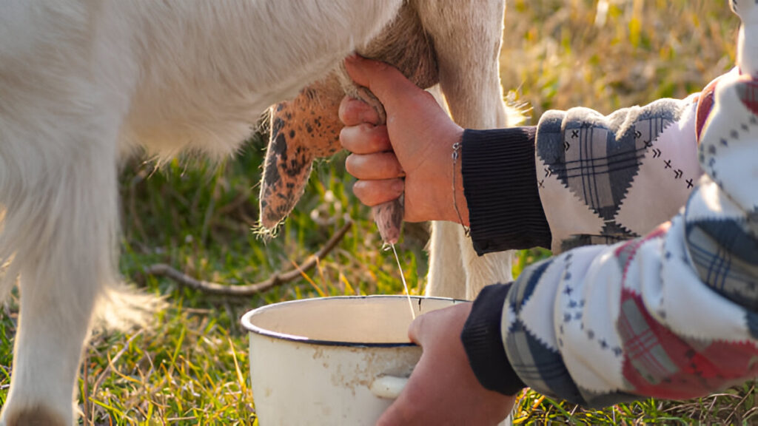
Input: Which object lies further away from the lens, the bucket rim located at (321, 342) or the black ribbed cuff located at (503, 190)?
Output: The black ribbed cuff
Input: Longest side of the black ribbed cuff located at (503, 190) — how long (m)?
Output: 0.082 m
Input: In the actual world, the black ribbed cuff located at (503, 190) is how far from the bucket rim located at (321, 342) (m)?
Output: 0.203 m
